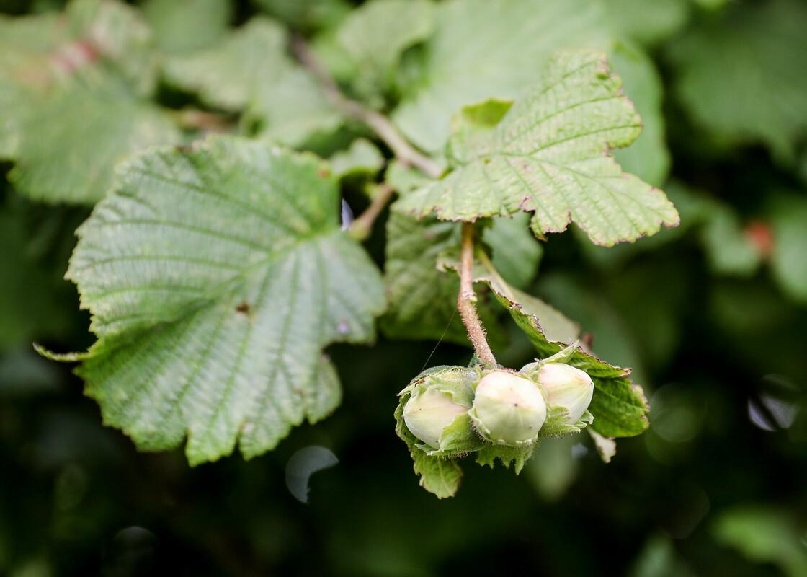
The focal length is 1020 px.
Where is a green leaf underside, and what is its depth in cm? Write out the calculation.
Position in the image: (220, 297)
Endpoints: (190, 462), (258, 142)
Apparent span = sqrt((258 - 190)^2 + (462 - 142)^2) = 327 px
Real span: about 8.7 cm
Distance = focal length * real span / apparent span = 1020 * 8.7 / 327 = 27.1 cm
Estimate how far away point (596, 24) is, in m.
0.324
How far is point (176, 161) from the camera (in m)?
0.273
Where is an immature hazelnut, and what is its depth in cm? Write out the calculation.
Position in the image: (508, 409)
Endpoints: (479, 381), (536, 436)
Apparent span = sqrt((536 - 479)^2 + (436 - 381)^2) = 79 px
Real span: about 1.6 cm
Distance = focal length * real span / apparent span = 1020 * 1.6 / 79 = 20.7 cm
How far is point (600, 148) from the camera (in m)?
0.246
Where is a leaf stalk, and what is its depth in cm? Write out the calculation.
Position in the image: (471, 298)
Endpoints: (463, 222), (486, 368)
Apparent span = sqrt((486 - 463)^2 + (368 - 222)^2) = 148 px
Real span: about 3.3 cm
Distance = focal length * real span / apparent span = 1020 * 3.3 / 148 = 22.7 cm
